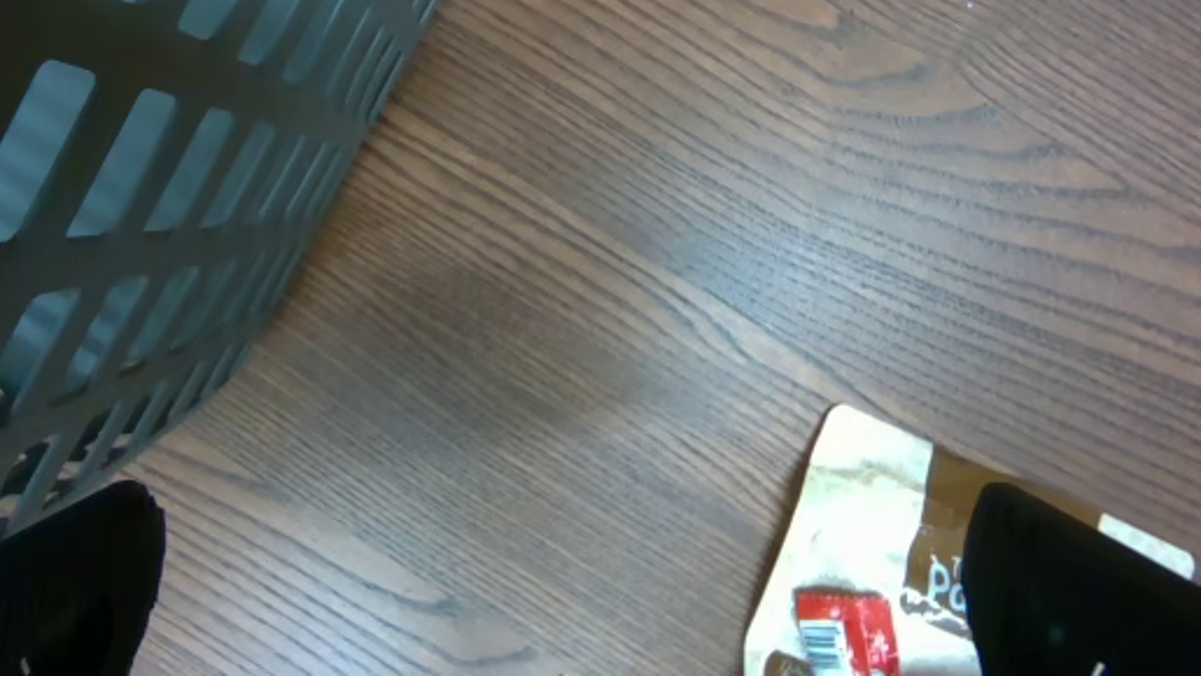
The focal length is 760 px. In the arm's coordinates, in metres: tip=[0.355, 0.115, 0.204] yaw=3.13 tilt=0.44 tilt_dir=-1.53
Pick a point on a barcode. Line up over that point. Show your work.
Barcode: pixel (824, 642)
Spot straight below the gripper: (560, 334)
Gap right in the picture ≈ 0.104 m
Gap up in the picture ≈ -0.118 m
Picture right, in the arm's axes = (cos(yaw), sin(yaw)) = (cos(3.13), sin(3.13)) = (-1.000, 0.012)
Picture up, in the arm's axes = (-sin(yaw), cos(yaw)) = (-0.012, -1.000)
Move = gap right × picture right + gap up × picture up = 0.104 × (-1.000, 0.012) + (-0.118) × (-0.012, -1.000) = (-0.103, 0.119) m
Goal = tip + move = (0.355, 0.115) + (-0.103, 0.119) = (0.252, 0.234) m
Length of the move = √((-0.103)² + 0.119²) = 0.157 m
Lined up to begin with (within 0.02 m)? 0.157 ≥ 0.02, so no
